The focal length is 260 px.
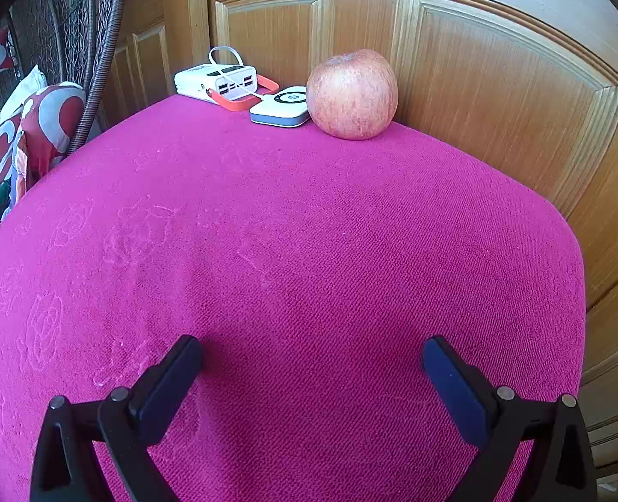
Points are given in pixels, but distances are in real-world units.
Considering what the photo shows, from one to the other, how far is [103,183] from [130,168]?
1.28 inches

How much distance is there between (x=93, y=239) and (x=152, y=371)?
145 mm

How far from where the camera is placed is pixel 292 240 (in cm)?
14.8

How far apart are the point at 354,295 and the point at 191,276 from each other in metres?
0.087

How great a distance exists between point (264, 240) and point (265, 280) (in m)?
0.027

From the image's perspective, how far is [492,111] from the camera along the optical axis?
0.595ft

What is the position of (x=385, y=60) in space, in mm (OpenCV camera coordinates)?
(63, -161, 172)

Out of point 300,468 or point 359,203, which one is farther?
point 359,203

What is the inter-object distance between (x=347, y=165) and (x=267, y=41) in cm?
26.4

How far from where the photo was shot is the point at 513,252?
0.463 ft

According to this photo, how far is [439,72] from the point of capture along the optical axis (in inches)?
7.54

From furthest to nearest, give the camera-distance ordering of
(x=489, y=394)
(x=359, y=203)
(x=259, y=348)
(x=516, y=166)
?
(x=516, y=166)
(x=359, y=203)
(x=259, y=348)
(x=489, y=394)

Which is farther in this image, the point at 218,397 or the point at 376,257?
the point at 376,257

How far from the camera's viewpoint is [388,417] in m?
0.091

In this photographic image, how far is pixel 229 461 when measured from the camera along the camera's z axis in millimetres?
78

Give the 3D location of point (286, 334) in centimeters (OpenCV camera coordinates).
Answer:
(-1.0, 3.8, 11.5)

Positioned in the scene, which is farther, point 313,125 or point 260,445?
point 313,125

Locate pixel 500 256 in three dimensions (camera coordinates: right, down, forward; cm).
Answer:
(12.6, 0.3, 14.0)

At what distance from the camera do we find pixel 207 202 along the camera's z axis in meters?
0.170

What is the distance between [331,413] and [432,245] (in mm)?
109

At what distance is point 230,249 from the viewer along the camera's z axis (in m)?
0.145

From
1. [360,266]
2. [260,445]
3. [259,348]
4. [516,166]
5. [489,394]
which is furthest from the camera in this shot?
[516,166]

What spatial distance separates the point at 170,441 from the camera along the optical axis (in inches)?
3.15
